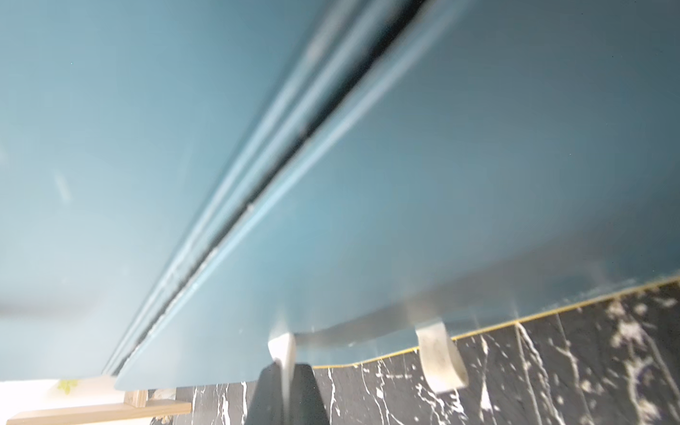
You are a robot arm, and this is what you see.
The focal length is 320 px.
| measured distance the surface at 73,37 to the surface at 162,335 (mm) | 78 |
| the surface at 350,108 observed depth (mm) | 41 |
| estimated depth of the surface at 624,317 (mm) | 134 |
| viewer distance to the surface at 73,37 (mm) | 29 |
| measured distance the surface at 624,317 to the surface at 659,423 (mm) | 30 |
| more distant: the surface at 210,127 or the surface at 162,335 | surface at 162,335 |
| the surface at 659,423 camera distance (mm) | 126 |
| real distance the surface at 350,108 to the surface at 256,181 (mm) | 16 |
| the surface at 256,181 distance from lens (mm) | 44 |
